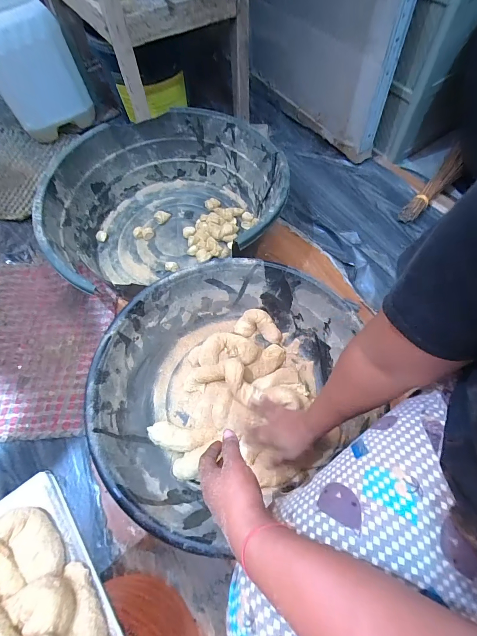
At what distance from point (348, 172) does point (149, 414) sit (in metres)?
1.008

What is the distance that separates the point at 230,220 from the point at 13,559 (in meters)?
0.902

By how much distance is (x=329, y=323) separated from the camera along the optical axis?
703mm

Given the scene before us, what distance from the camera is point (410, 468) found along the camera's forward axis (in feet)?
1.008

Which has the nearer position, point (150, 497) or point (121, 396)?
point (150, 497)

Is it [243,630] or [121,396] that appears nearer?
[243,630]

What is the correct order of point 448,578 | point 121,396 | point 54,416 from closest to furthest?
point 448,578 < point 121,396 < point 54,416

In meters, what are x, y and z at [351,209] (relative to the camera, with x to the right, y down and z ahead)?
(0.370, -0.354, 1.010)

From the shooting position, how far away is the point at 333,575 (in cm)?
23.3

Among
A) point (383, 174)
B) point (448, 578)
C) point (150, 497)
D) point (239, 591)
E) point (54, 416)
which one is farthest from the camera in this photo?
point (383, 174)

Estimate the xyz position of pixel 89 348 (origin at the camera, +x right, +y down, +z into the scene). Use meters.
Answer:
(-0.388, 0.080, 0.804)

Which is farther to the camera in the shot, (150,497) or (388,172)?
(388,172)

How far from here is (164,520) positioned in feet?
1.608

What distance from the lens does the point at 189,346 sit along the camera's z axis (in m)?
0.809

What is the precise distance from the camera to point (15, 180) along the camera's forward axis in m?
1.146

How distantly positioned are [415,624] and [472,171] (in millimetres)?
1353

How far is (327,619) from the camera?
0.217 metres

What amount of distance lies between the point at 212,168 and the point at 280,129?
0.423m

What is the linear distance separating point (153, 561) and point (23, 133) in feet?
5.137

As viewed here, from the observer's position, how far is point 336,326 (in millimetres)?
690

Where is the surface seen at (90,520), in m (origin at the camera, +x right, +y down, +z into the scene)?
(-0.303, 0.413, 0.631)

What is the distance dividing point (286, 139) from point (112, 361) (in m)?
1.075

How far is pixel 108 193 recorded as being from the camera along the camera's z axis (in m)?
1.006
